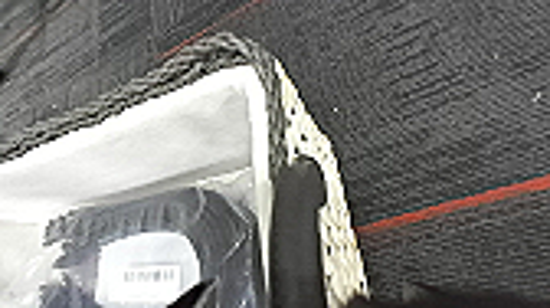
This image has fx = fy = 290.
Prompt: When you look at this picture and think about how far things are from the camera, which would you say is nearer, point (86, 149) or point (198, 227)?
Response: point (86, 149)

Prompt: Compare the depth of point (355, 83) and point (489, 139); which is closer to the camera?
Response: point (489, 139)

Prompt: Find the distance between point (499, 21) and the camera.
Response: 257mm

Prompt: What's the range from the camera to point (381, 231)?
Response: 254mm

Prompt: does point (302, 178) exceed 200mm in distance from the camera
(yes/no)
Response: no

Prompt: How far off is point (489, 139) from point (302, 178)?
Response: 207mm

